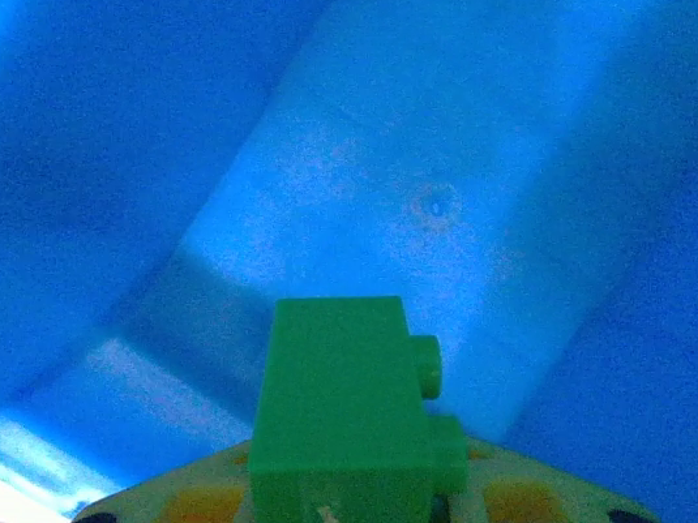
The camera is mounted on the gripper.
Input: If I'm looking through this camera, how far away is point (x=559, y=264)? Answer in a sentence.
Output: The distance between the lens and point (x=559, y=264) is 16.8 cm.
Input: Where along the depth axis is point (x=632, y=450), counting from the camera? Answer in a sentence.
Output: Relative to the camera, point (x=632, y=450) sits at a depth of 11.6 cm.
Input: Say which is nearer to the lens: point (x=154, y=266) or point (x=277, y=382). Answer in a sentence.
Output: Looking at point (x=154, y=266) and point (x=277, y=382), what sits nearer the lens is point (x=277, y=382).
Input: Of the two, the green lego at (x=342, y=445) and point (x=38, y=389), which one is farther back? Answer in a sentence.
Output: Of the green lego at (x=342, y=445) and point (x=38, y=389), the one sitting further away is point (x=38, y=389).
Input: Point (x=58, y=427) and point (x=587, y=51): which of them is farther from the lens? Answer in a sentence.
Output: Between point (x=58, y=427) and point (x=587, y=51), the greater distance from the camera belongs to point (x=587, y=51).
